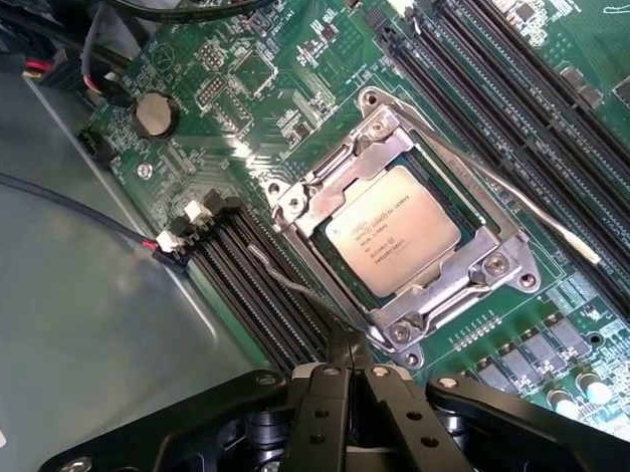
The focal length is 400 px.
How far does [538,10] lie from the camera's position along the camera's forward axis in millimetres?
141

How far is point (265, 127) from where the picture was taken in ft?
0.58

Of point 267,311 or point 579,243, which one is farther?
point 267,311

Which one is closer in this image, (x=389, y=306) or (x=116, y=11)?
(x=389, y=306)

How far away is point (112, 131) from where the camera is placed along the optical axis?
0.20 meters

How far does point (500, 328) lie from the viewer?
0.15m

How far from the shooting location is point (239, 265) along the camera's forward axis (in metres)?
0.18

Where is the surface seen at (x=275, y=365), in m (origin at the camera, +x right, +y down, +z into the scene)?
(-0.018, 0.060, 0.185)

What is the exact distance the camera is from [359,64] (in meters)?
0.16

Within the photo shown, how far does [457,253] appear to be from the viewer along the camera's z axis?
0.15 m

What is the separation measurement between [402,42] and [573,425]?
133 millimetres

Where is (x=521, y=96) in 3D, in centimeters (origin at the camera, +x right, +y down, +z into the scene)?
(7.5, -5.1, 14.3)

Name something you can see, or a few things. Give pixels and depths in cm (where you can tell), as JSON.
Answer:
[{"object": "cpu", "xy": [394, 229], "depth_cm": 15.6}, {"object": "metal-framed socket", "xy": [382, 134], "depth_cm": 15.5}, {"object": "thin wire lever", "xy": [292, 283]}, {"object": "green motherboard", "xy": [267, 83], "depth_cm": 17.4}]

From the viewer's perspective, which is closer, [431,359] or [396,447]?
[396,447]

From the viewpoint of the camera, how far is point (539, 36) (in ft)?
0.47

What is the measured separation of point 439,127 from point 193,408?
0.420ft

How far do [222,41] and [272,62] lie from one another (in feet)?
0.09

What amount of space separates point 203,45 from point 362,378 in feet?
0.52
